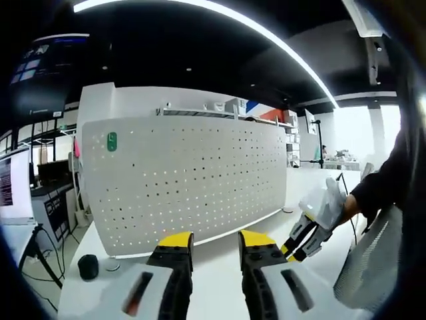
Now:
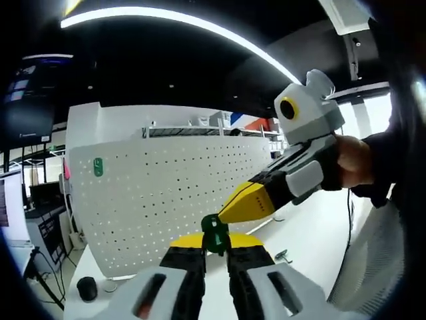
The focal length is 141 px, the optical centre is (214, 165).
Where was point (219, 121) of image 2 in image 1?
[234, 108]
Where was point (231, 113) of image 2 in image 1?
[247, 101]
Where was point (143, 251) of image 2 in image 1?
[150, 230]
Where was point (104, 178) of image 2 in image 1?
[117, 153]
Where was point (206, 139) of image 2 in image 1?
[222, 122]
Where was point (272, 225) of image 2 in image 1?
[280, 215]
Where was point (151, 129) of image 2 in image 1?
[165, 110]
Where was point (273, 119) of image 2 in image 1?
[289, 111]
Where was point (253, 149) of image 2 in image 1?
[269, 137]
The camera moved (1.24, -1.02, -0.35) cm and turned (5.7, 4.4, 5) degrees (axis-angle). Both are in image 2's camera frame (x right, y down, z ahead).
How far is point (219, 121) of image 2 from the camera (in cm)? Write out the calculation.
Match in image 1: (234, 108)
Lens distortion: small
Corrected for the turn = (234, 108) rotated by (-5.7, -4.4, -5) degrees = (218, 123)
Disparity in y = 123 - 121 = 2 px, too small to triangulate
Depth by eye ≈ 286.0 cm
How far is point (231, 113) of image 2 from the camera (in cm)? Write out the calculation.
Match in image 1: (247, 101)
Lens distortion: too large to triangulate
Depth by eye ≈ 404.2 cm
